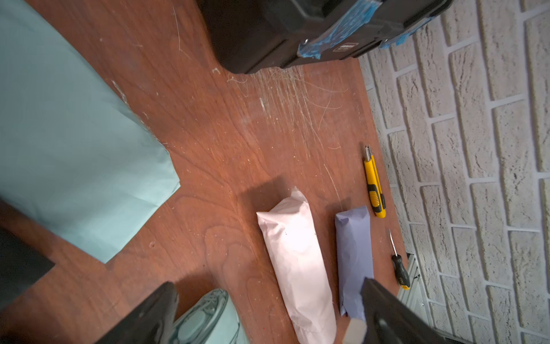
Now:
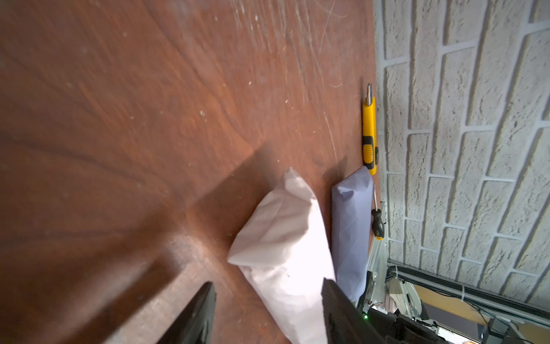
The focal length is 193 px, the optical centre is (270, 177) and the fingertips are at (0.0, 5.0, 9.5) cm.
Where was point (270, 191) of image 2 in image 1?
[283, 199]
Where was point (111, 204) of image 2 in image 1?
[212, 191]
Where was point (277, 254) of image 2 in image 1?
[280, 216]
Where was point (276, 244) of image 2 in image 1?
[281, 213]
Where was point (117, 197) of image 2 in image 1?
[214, 189]
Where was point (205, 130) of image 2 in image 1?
[249, 167]
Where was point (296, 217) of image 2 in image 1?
[294, 207]
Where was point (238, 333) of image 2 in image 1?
[258, 290]
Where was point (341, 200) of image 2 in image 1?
[340, 226]
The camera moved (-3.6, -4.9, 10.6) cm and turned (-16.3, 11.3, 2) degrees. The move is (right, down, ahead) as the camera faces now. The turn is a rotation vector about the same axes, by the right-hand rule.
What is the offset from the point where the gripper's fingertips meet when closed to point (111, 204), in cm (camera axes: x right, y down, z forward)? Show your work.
Match in image 1: (212, 191)
Lens distortion: small
With the camera's turn undone = (212, 191) rotated by (16.3, -11.3, -2) degrees = (165, 137)
Disparity in y = 137 - 204 = -67 px
Pixels from centre = 137 - 177 = -40 px
Depth = (focal length * move down - pixels from centre * move ahead) / disparity = (193 * (-4.9) - (-40) * 10.6) / (-67) = (-945.7 - (-424)) / (-67) = -521.7 / (-67) = 7.8 cm
Right of the camera = (x - centre x) * depth / focal length = (111 - 270) * 7.8 / 193 = -6.4 cm
Down from the camera = (y - centre y) * depth / focal length = (204 - 177) * 7.8 / 193 = 1.1 cm
Offset = (right, down, depth) - fingertips = (-6.4, 1.1, 7.8) - (0.0, 5.0, 9.5) = (-6.4, -3.9, -1.7) cm
Would closing now pinch that exact spot? no
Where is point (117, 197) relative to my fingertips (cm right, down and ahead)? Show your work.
Match in image 1: (214, 189)
Lens distortion: small
With the camera's turn undone = (214, 189) rotated by (16.3, -11.3, -2) degrees = (167, 135)
Disparity in y = 135 - 197 = -62 px
Pixels from centre = 135 - 177 = -42 px
Depth = (focal length * move down - pixels from centre * move ahead) / disparity = (193 * (-4.9) - (-42) * 10.6) / (-62) = (-945.7 - (-445.2)) / (-62) = -500.5 / (-62) = 8.1 cm
Right of the camera = (x - centre x) * depth / focal length = (117 - 270) * 8.1 / 193 = -6.4 cm
Down from the camera = (y - centre y) * depth / focal length = (197 - 177) * 8.1 / 193 = 0.8 cm
Offset = (right, down, depth) - fingertips = (-6.4, 0.8, 8.1) - (0.0, 5.0, 9.5) = (-6.4, -4.2, -1.4) cm
Would closing now pinch that exact spot? no
